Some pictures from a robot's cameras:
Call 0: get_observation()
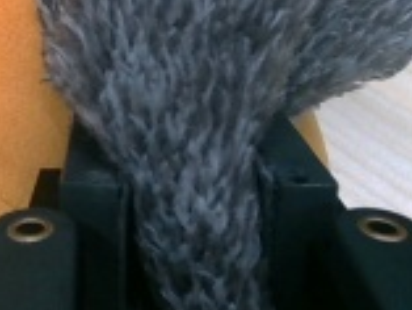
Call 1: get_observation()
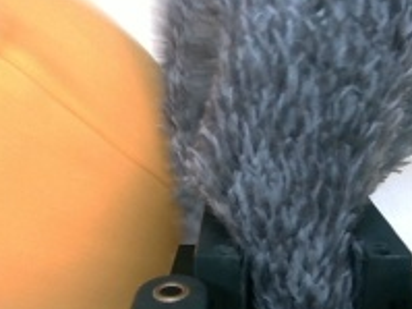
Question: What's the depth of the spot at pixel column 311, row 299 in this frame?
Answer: Approximately 0.073 metres.

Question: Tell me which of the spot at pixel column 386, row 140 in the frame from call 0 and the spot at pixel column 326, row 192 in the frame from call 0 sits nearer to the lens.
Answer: The nearer one is the spot at pixel column 326, row 192 in the frame from call 0.

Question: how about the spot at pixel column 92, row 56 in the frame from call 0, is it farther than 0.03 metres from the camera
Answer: Yes

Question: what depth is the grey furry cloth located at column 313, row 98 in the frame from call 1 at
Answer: It's 0.074 metres away.

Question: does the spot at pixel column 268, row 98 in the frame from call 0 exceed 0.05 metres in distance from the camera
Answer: Yes

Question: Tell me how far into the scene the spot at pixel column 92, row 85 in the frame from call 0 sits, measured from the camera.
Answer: 0.077 metres or so.

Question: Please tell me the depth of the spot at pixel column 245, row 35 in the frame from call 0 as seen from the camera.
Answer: Roughly 0.076 metres from the viewpoint.

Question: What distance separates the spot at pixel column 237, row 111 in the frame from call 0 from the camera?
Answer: Depth: 0.077 metres.

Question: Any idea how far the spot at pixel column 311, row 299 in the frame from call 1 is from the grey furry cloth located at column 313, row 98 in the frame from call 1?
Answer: Best guess: 0.034 metres.

